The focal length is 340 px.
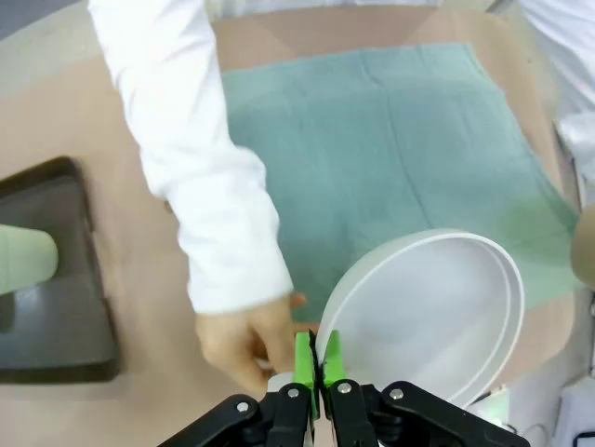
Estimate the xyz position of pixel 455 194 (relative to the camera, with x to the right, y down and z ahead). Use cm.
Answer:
(23.1, -5.2, 44.0)

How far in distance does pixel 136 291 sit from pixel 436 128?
450 millimetres

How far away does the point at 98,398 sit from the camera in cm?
34.7

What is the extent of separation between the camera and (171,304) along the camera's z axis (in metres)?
0.372

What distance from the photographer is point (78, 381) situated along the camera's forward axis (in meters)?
0.338

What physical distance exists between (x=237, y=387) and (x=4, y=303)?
1.080 feet

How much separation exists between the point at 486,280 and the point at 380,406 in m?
0.099

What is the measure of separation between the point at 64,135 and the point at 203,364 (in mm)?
332

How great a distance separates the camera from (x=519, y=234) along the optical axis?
1.447 ft

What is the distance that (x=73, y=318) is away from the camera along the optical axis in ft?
1.123

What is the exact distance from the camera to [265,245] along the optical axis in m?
0.246

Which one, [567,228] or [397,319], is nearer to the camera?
[397,319]

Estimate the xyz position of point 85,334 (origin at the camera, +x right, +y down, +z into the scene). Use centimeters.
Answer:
(-25.3, 12.7, 34.5)

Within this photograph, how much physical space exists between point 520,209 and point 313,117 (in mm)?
350

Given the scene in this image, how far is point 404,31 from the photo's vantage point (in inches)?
17.45

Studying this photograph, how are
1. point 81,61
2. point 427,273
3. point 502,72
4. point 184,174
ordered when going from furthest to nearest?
point 502,72 > point 81,61 > point 184,174 > point 427,273

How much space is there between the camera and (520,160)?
45.1 cm

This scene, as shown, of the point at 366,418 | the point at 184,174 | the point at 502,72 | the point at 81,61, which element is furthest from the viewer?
the point at 502,72

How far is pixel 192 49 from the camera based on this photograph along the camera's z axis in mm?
237

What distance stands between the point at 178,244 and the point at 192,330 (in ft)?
0.337

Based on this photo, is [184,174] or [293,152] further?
[293,152]

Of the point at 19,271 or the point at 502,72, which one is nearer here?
the point at 19,271

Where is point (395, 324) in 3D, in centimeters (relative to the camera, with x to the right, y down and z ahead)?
(5.4, 4.9, 16.5)
